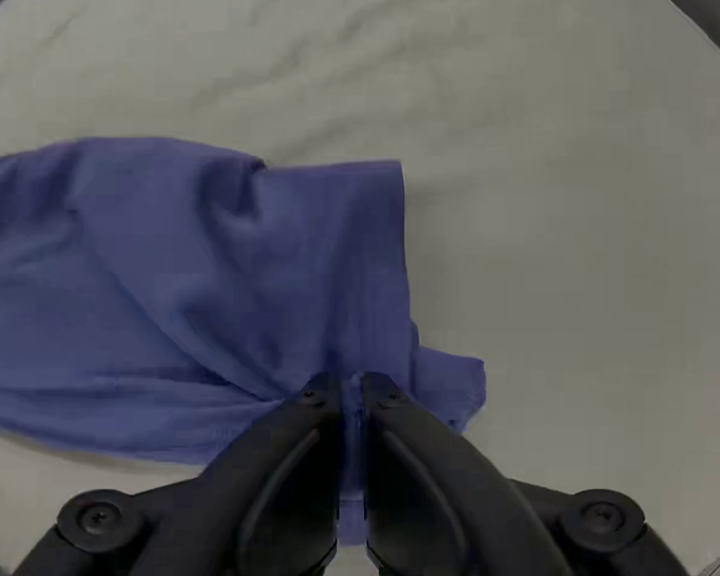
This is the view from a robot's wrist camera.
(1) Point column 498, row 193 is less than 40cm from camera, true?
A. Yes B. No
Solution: A.
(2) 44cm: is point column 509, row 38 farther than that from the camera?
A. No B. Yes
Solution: A.
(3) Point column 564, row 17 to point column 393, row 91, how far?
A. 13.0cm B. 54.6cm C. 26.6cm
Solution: C.
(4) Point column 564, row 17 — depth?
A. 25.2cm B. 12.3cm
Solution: A.
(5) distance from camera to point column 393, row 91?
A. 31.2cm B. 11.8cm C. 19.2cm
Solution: C.
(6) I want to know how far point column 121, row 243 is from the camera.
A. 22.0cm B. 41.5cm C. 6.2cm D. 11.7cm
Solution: D.
